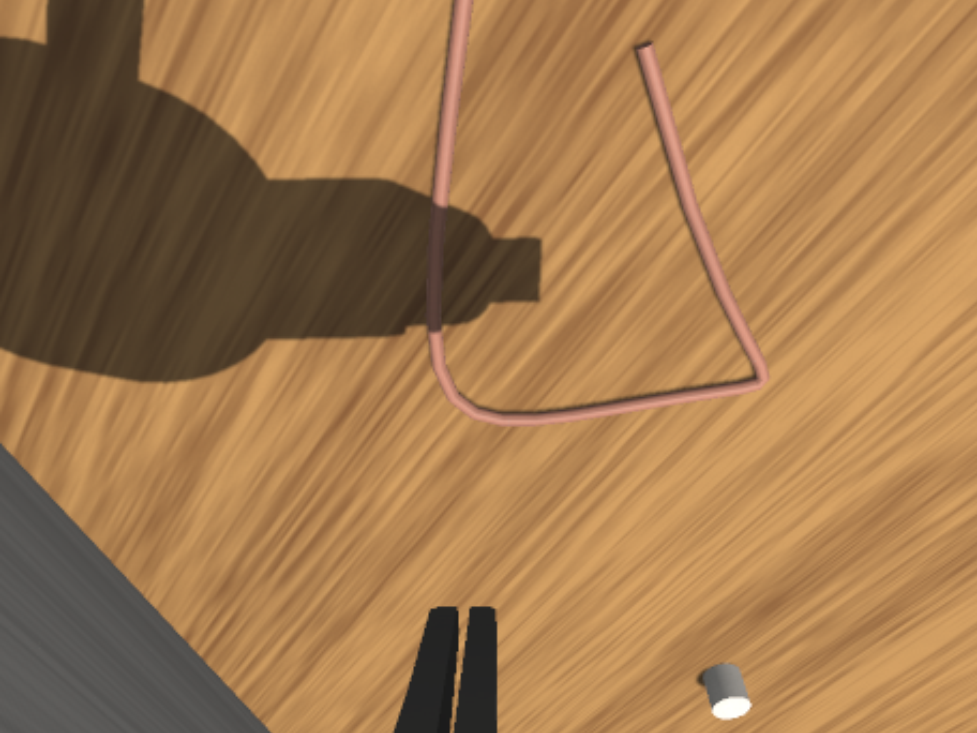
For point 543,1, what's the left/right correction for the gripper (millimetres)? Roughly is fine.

13 mm to the right

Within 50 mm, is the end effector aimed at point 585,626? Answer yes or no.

No

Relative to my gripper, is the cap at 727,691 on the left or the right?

Right

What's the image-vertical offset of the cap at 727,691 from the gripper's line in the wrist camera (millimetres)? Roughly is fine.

146 mm down

